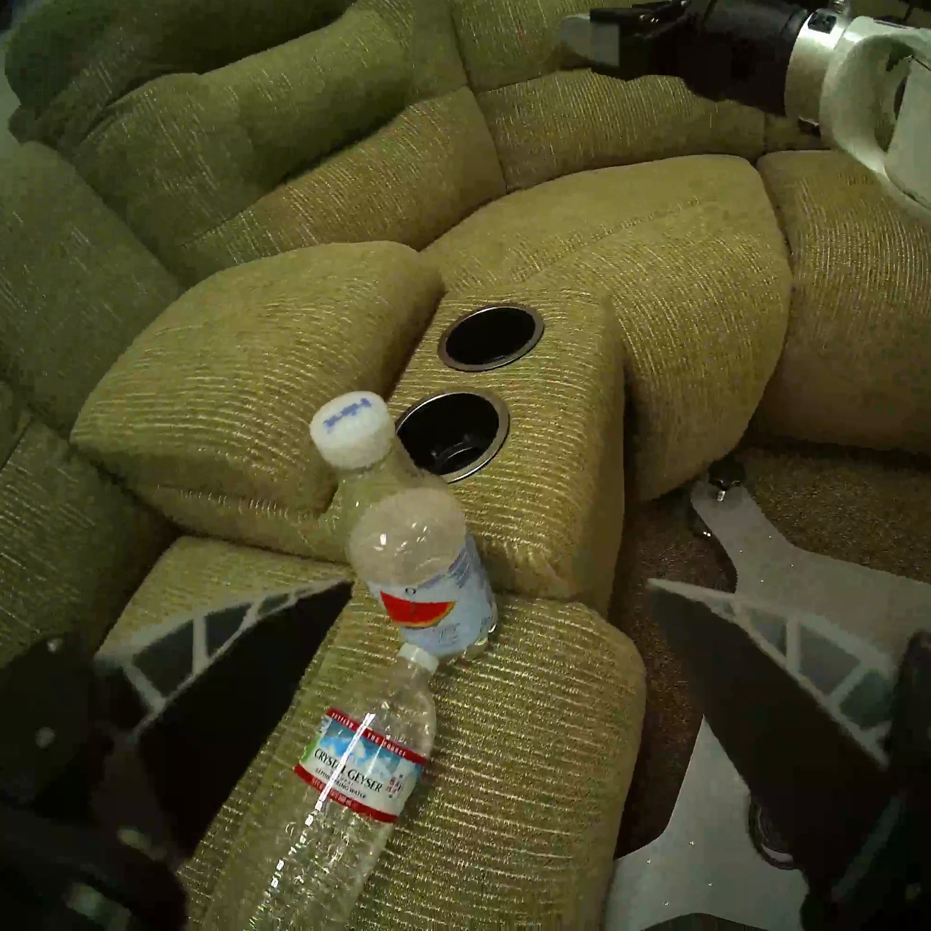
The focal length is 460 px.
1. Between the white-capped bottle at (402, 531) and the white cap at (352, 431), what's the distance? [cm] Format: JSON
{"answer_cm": 5.9}
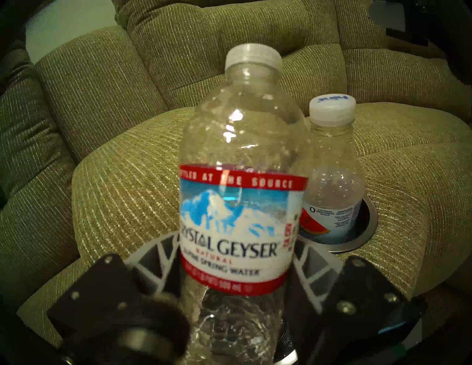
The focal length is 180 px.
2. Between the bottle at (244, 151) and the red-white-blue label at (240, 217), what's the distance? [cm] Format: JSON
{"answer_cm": 2.8}
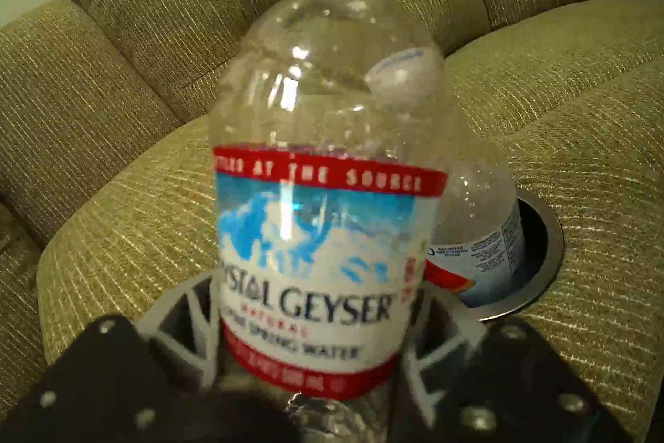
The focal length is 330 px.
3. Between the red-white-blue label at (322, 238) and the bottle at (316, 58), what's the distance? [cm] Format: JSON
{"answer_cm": 4.6}
